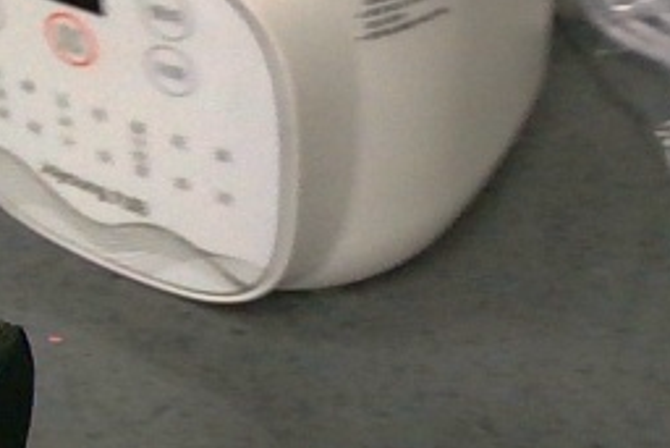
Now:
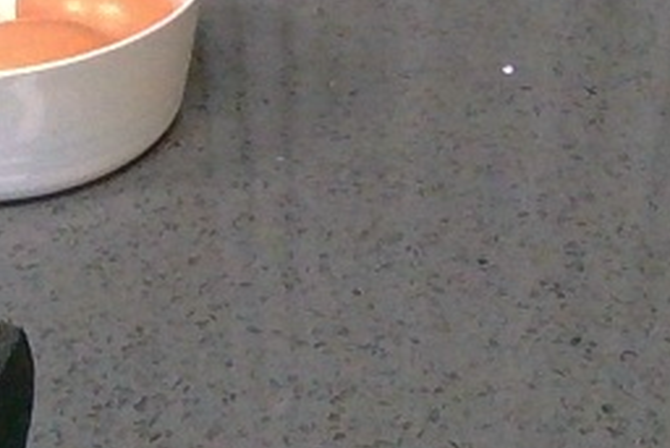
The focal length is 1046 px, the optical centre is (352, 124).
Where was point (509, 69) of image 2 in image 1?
out of view
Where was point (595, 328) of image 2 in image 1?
out of view
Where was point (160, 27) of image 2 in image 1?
out of view
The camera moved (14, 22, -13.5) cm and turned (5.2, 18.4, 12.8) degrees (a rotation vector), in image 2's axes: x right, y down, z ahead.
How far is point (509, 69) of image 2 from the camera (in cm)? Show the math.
Same point in image 1: out of view, so can't triangulate
Depth ≈ 35.8 cm
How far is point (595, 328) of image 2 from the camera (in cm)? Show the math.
Same point in image 1: out of view, so can't triangulate
Depth ≈ 24.5 cm
